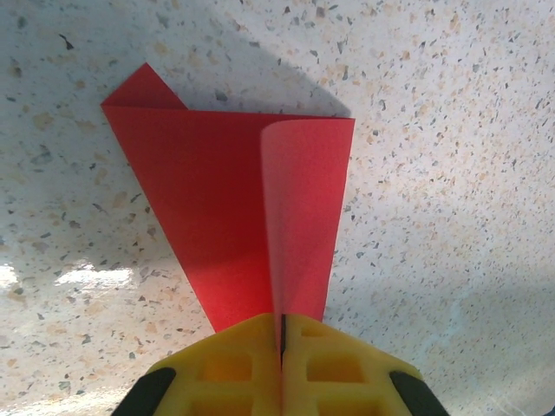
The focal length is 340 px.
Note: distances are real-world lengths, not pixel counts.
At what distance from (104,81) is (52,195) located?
0.032m

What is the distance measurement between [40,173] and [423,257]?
0.170 meters

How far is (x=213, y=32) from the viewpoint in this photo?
91 mm

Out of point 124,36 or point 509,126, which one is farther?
point 509,126

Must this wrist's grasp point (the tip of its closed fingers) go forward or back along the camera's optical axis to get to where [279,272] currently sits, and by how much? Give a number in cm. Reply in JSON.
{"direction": "forward", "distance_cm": 3.4}

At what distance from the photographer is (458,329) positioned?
0.231 m

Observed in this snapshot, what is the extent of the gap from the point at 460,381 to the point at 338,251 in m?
0.212

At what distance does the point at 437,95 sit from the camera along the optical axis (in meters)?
0.140

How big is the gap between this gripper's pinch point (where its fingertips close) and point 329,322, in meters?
0.074

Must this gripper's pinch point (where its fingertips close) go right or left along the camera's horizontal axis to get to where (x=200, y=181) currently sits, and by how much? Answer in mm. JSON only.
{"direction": "left", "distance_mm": 25}

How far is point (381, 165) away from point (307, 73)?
52mm

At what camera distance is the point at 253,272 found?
0.401ft

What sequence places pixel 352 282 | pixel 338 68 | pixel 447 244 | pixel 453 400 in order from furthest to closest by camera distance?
1. pixel 453 400
2. pixel 447 244
3. pixel 352 282
4. pixel 338 68

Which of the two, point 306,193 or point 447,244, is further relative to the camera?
point 447,244

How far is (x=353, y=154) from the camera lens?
5.10 inches

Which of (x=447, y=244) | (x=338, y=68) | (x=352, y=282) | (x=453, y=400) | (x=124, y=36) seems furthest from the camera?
(x=453, y=400)

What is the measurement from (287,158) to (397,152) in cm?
5.5

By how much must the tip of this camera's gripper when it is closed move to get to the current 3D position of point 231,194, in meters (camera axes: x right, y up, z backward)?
(-0.016, 0.038, -0.016)

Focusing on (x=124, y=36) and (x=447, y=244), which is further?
(x=447, y=244)

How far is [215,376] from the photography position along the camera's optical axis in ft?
0.232

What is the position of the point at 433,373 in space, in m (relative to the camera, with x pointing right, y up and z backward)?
(0.111, -0.118, -0.238)

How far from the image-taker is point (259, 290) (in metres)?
0.126

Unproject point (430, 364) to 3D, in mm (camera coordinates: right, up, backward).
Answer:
(106, -108, -231)

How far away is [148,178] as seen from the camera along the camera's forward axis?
9.6cm

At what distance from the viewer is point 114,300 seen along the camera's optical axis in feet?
0.345

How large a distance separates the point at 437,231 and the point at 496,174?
4.8cm

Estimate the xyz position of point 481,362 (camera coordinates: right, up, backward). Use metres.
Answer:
(0.168, -0.128, -0.275)
